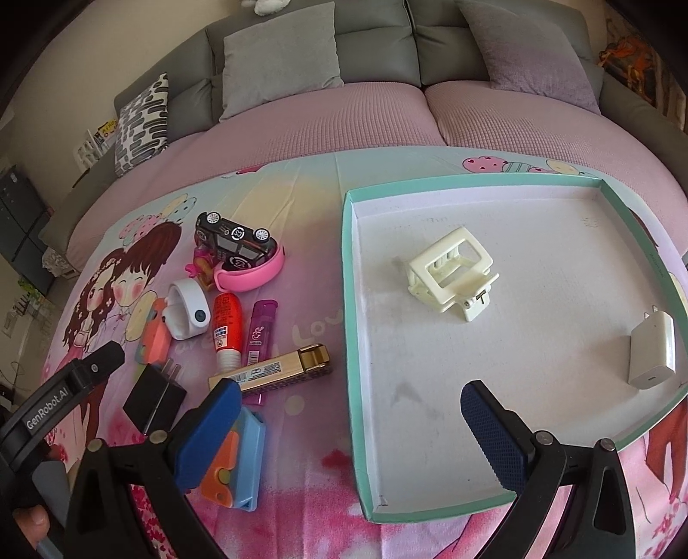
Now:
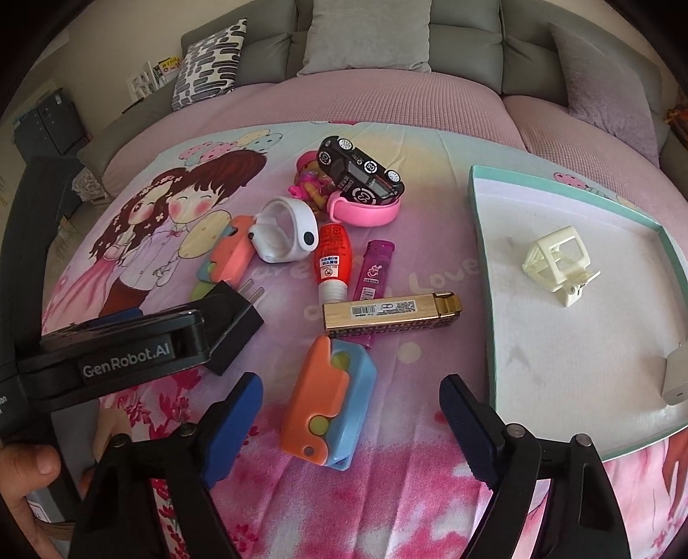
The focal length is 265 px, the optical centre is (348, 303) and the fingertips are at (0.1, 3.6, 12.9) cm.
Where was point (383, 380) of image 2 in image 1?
[276, 432]
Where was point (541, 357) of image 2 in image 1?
[435, 388]
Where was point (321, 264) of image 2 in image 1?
[215, 335]
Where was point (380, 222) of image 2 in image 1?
[260, 282]
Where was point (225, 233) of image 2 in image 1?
[150, 316]
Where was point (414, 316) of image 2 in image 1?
[281, 375]
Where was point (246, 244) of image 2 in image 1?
[163, 325]
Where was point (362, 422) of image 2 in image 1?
[258, 471]
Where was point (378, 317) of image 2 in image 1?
[250, 383]
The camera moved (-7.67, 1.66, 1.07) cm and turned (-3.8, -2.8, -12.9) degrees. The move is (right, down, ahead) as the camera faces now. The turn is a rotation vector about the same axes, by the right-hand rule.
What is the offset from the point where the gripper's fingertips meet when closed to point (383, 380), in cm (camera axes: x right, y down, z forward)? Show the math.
In image 1: (276, 432)
Lens distortion: too large to triangulate
Depth ≈ 14.8 cm
Right of the camera = (x - centre x) · depth / focal length = (383 - 348) · 14.8 / 265 = 2.0 cm
Down from the camera = (y - centre y) · depth / focal length = (380 - 303) · 14.8 / 265 = 4.3 cm
Offset = (right, down, depth) - fingertips = (2.0, 4.3, 14.8) - (0.1, 3.6, 12.9) = (1.9, 0.7, 1.9) cm
Would the fingertips close on that exact spot? no
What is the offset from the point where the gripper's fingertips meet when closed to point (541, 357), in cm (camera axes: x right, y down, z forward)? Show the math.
In image 1: (435, 388)
Lens distortion: too large to triangulate
Depth ≈ 13.4 cm
Right of the camera ≈ 12.3 cm
Down from the camera ≈ 3.5 cm
Offset = (right, down, depth) - fingertips = (12.3, 3.5, 13.4) - (0.1, 3.6, 12.9) = (12.2, -0.1, 0.5) cm
Would the fingertips close on that exact spot? no
